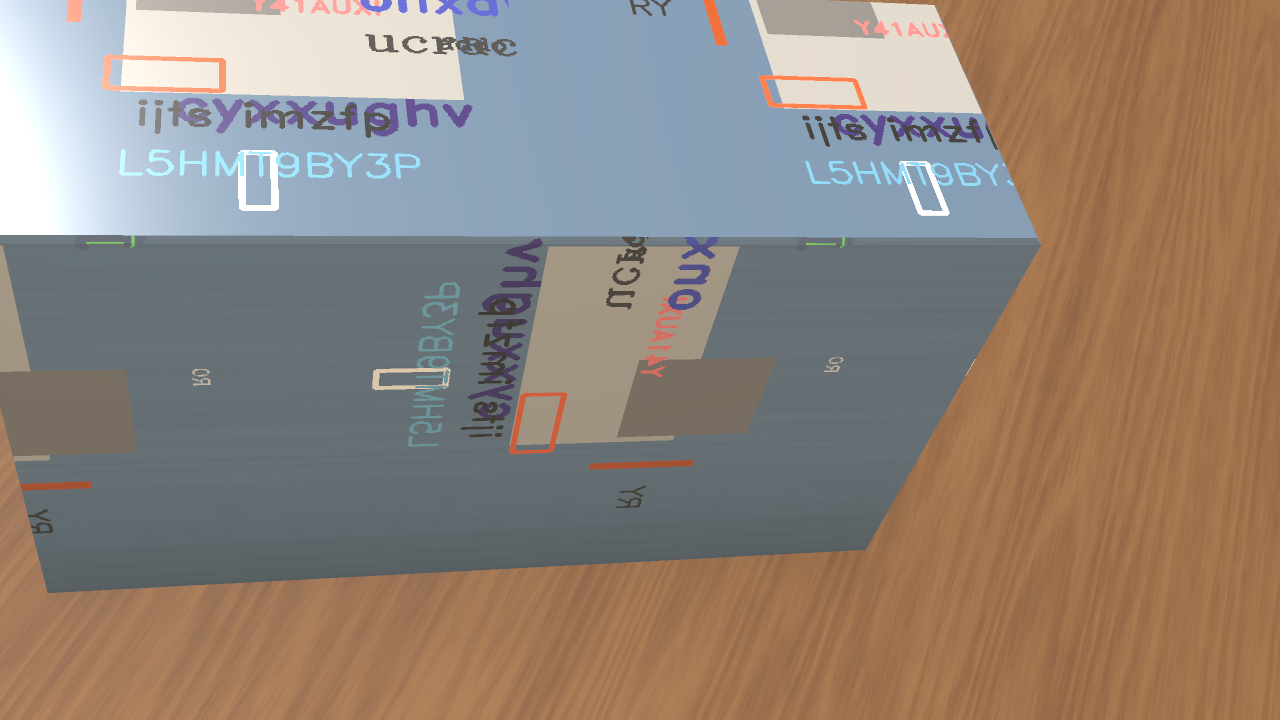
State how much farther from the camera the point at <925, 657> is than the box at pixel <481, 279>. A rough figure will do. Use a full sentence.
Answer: Measured from the camera, the point at <925, 657> sits behind the box at pixel <481, 279> by 76 millimetres.
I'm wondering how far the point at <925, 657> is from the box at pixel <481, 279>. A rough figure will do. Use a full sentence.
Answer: Measured in 3D, the distance from the box at pixel <481, 279> to the point at <925, 657> is 133 millimetres.
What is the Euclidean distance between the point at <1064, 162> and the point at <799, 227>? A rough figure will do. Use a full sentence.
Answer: Going straight from the point at <1064, 162> to the point at <799, 227> covers 200 millimetres.
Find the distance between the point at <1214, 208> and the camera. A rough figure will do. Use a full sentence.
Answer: The z-distance from the camera to the point at <1214, 208> is 402 millimetres.
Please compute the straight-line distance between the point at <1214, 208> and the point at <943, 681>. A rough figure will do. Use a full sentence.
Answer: From the point at <1214, 208> to the point at <943, 681> it is 180 millimetres.
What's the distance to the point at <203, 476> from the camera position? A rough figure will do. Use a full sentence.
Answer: Relative to the camera, the point at <203, 476> sits at a depth of 249 millimetres.
